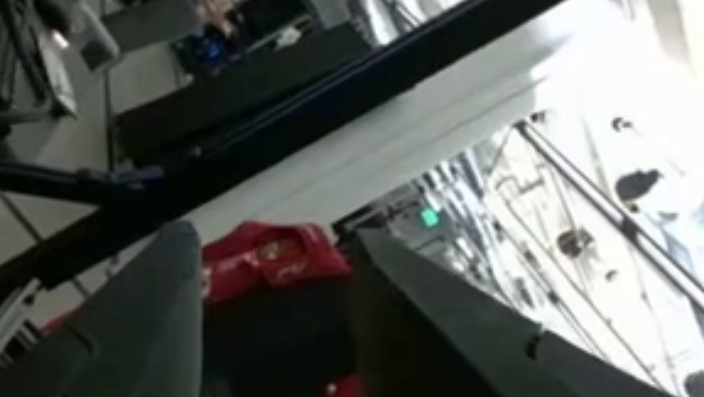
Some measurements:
(1) Using depth, how far is the spot at pixel 452,390 from the spot at pixel 239,138 (mm)? Tell me briefly.
Solution: Around 629 mm.
(2) Estimate the distance from the camera to the spot at pixel 239,138. [mm] Tell me briefly.
Solution: Its depth is about 692 mm.
(3) How far into the scene is the spot at pixel 275,158, counting from the camera (mm)? Tell me briefly.
Solution: Close to 703 mm.
(4) What's the 3D distance the spot at pixel 477,40 to the spot at pixel 315,128 (mm)? Tell me briefly.
Solution: Close to 155 mm.
(5) For this image, determine the depth of the spot at pixel 477,40. [mm] Tell me briefly.
Solution: Somewhere near 692 mm.
